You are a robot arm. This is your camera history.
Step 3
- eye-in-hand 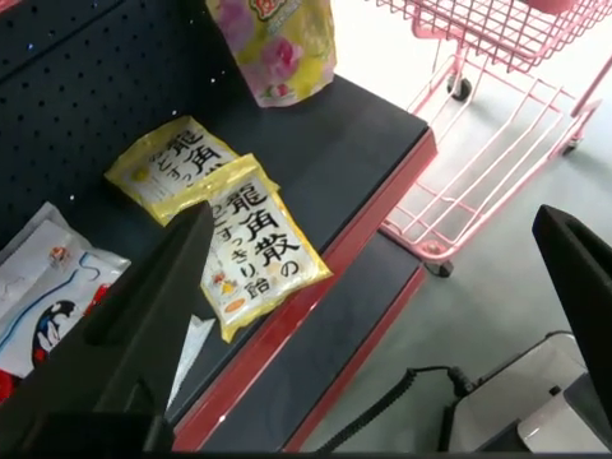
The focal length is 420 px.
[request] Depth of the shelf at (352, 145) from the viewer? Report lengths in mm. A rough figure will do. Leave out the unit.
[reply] 567
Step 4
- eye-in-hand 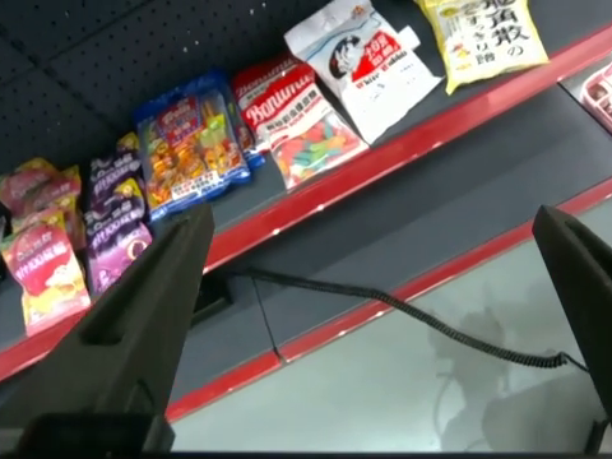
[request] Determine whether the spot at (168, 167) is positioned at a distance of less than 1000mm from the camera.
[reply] yes
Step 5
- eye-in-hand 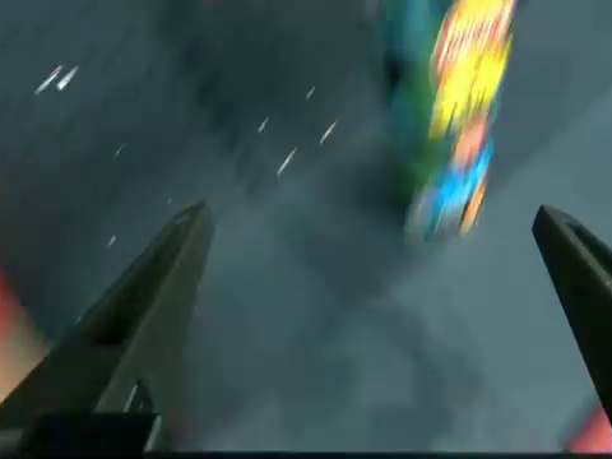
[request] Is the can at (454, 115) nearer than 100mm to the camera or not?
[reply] no
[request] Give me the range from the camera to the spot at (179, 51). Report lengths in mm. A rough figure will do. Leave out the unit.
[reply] 281
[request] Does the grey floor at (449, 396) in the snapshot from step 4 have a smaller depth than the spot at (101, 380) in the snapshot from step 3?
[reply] no
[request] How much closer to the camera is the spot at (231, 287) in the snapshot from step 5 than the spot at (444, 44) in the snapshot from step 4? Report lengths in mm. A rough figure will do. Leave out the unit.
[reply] 254
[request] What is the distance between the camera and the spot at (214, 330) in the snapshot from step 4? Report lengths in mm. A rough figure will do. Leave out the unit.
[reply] 995
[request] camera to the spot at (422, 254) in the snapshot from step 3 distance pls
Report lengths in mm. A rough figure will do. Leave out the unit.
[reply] 888
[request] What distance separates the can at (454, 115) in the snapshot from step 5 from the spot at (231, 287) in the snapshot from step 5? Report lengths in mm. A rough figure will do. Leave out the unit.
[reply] 207
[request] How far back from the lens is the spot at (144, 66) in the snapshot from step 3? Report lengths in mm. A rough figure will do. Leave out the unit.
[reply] 531
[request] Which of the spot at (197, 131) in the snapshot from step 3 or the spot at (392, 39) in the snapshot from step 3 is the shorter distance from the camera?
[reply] spot at (197, 131) in the snapshot from step 3
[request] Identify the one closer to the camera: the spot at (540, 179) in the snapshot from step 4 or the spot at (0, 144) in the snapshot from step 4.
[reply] spot at (0, 144) in the snapshot from step 4
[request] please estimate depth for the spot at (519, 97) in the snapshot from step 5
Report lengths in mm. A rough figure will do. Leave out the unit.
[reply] 382
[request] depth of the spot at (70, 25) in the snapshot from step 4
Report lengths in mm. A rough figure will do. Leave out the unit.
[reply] 628
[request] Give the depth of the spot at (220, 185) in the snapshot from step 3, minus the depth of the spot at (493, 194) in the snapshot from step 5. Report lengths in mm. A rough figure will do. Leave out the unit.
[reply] 205
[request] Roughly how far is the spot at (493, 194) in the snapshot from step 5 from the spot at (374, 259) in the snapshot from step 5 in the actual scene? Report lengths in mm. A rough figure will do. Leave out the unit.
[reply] 110
